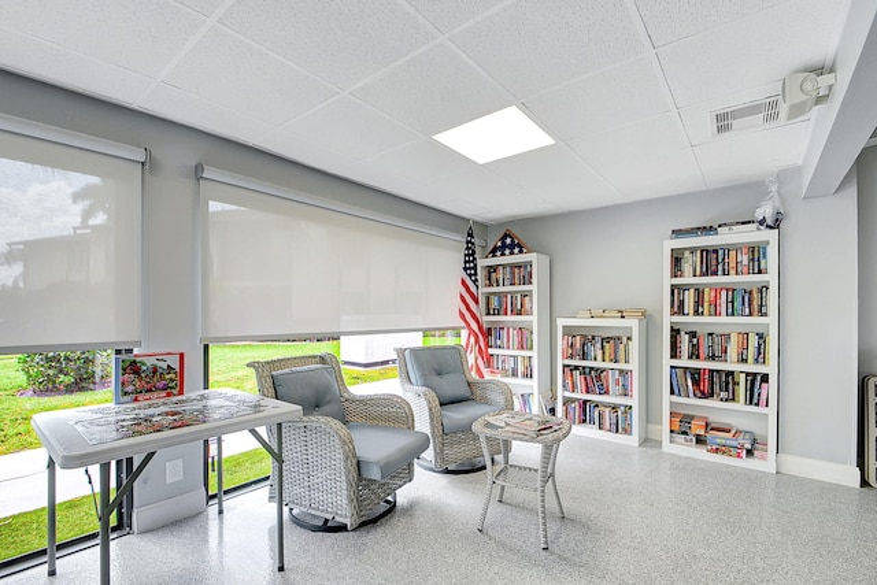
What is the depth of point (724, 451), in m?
3.57
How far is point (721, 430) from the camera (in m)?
3.75
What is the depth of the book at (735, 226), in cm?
359.8
